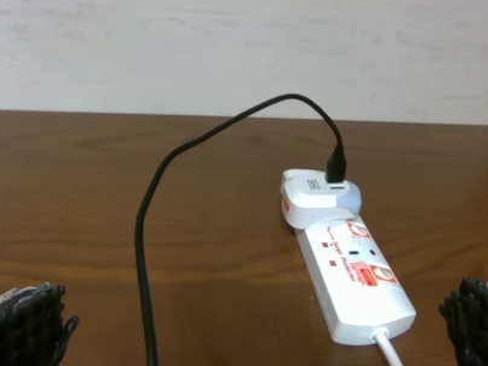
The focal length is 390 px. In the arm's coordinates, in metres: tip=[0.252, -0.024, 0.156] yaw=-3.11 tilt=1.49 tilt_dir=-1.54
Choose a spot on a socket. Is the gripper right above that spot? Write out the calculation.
Socket: pixel (358, 271)
Going straight down, the gripper lands: below the image
Gap right in the image ≈ 0.093 m
Gap up in the image ≈ 0.163 m
Image right, in the arm's axes = (cos(yaw), sin(yaw)) = (cos(-3.11), sin(-3.11)) = (-1.000, -0.032)
Image up, in the arm's axes = (-sin(yaw), cos(yaw)) = (0.032, -1.000)
Move = gap right × image right + gap up × image up = 0.093 × (-1.000, -0.032) + 0.163 × (0.032, -1.000) = (-0.088, -0.166) m
New position = tip + move = (0.252, -0.024) + (-0.088, -0.166) = (0.164, -0.190) m
Length of the move = √((-0.088)² + (-0.166)²) = 0.188 m
Lined up (within 0.02 m)? 0.188 ≥ 0.02, so no
